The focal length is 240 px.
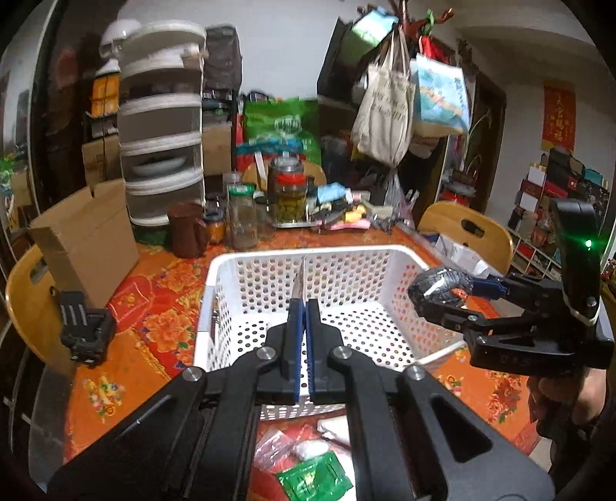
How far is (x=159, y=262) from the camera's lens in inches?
18.98

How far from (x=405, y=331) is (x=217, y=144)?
0.93 m

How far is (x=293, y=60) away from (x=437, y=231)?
1.23 meters

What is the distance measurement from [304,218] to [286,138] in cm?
53.2

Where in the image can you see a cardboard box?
(85,239)

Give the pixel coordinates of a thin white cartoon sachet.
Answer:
(299, 281)

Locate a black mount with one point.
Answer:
[85, 327]

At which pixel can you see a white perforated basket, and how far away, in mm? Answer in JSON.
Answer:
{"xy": [385, 254], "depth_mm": 372}

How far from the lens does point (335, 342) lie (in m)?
0.09

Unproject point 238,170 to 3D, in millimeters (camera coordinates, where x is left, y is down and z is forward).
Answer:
(297, -344, 1045)

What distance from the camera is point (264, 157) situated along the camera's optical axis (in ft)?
3.40

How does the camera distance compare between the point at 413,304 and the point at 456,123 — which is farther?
the point at 456,123

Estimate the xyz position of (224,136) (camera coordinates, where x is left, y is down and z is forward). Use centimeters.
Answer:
(32.2, -44.6, 87.7)

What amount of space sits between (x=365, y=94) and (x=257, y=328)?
0.87 m

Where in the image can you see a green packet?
(316, 480)

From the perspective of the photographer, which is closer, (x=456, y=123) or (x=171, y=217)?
(x=171, y=217)

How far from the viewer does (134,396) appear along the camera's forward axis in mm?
212

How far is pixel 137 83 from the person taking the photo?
0.37 metres

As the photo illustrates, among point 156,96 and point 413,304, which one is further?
point 156,96

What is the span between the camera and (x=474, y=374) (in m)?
0.27

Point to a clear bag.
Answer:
(308,449)

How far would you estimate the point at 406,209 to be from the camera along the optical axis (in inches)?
37.45

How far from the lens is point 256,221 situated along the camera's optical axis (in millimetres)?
553
